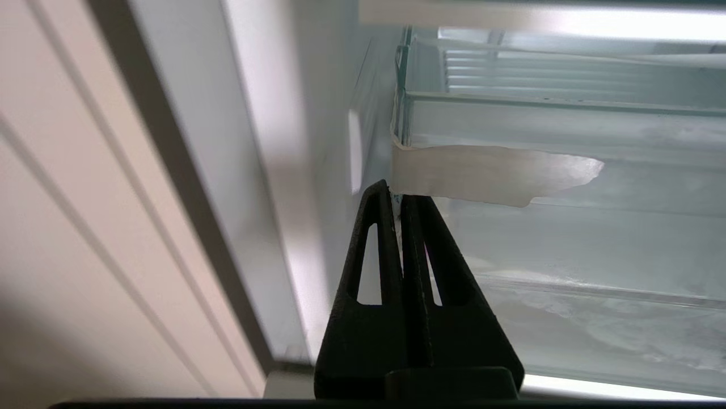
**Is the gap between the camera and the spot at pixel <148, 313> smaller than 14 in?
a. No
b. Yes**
b.

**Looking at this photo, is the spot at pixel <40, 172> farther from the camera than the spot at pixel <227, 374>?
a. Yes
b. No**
b.

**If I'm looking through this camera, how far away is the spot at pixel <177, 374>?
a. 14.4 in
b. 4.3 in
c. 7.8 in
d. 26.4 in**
a.

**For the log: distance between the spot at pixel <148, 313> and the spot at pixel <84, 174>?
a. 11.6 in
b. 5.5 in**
b.

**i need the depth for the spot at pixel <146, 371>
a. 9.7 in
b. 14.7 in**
b.

